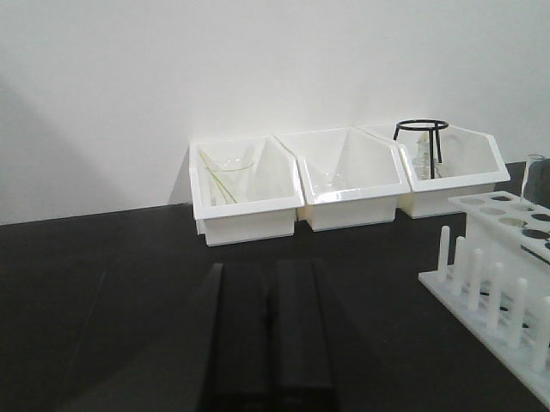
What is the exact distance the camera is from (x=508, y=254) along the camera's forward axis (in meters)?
0.387

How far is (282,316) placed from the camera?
0.290 ft

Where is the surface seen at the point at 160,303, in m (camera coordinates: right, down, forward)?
(-0.120, 0.132, 0.486)

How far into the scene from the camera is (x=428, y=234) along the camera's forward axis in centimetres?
60.5

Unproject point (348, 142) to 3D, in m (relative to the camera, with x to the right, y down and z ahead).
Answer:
(0.159, -0.087, 0.811)

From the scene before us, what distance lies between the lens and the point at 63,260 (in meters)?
0.605

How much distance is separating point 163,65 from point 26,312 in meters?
0.441

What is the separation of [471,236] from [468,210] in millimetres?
27

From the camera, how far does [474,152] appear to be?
698mm

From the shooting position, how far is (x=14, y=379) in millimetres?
386

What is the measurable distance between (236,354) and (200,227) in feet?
1.893

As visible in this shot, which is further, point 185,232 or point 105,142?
point 105,142

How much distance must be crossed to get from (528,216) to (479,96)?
524mm

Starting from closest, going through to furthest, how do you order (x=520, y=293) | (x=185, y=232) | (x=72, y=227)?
(x=520, y=293)
(x=185, y=232)
(x=72, y=227)

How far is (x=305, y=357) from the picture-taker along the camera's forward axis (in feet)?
0.251

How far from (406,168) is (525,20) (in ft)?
1.498

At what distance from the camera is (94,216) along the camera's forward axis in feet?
2.521

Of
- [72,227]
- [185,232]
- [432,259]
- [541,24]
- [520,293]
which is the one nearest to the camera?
[520,293]

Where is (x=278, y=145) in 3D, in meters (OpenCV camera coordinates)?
(0.023, -0.073, 0.718)

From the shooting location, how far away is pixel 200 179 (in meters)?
0.605

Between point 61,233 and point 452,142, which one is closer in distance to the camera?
point 61,233

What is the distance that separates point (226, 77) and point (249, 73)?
0.139ft

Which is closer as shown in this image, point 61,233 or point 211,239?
point 211,239
